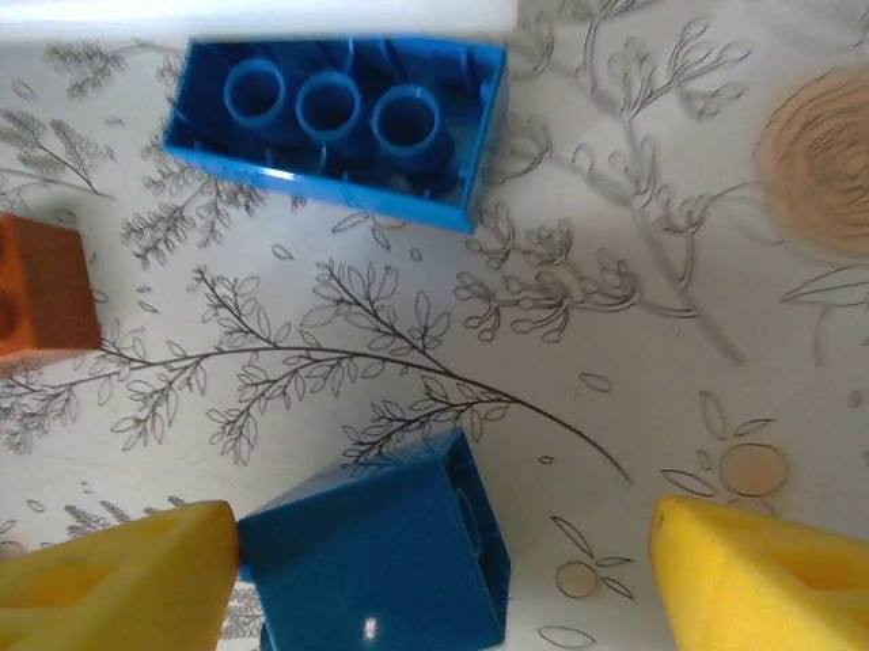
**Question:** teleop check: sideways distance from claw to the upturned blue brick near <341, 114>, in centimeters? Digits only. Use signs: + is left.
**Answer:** +2

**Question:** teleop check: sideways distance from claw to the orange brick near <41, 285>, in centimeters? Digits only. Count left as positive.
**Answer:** +9

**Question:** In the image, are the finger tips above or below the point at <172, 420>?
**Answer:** below

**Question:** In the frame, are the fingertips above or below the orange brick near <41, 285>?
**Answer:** below

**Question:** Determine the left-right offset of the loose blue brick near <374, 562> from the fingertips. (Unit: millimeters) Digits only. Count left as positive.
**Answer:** +12

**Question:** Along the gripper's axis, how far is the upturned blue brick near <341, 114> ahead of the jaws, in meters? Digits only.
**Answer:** 0.05

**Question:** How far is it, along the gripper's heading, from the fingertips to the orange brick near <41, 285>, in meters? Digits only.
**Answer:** 0.04

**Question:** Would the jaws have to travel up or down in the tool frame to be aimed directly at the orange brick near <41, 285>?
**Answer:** up

